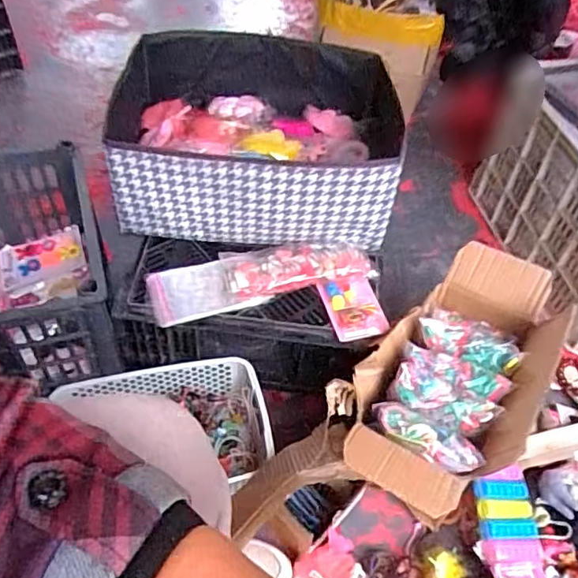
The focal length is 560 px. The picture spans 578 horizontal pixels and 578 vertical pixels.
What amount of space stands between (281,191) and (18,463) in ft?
1.838

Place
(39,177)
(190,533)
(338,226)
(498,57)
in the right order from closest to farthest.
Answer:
(190,533)
(338,226)
(39,177)
(498,57)

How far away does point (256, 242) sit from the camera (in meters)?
0.870

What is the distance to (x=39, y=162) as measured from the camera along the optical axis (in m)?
0.896

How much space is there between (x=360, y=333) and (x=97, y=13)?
1688 mm

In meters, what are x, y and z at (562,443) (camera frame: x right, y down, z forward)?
(0.431, 0.243, 0.872)

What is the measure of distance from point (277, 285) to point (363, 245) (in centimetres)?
16.5

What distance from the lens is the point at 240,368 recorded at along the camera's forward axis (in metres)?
0.867

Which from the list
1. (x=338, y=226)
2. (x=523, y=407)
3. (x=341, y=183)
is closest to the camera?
(x=523, y=407)

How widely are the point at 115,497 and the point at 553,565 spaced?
28.79 inches

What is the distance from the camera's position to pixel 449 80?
1.503 meters

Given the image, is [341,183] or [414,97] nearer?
[341,183]

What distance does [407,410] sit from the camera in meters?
0.693

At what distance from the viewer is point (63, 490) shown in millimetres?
258

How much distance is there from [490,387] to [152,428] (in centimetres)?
49.7

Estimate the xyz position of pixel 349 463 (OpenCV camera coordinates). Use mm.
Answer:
(71, 205, 649)

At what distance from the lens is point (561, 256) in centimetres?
102.6

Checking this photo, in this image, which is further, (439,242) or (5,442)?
(439,242)

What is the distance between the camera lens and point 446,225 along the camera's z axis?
1.229m

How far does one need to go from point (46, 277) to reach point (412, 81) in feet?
3.222

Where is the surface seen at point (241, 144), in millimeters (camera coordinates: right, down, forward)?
(-77, -234, 912)

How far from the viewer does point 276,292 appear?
80.5 cm
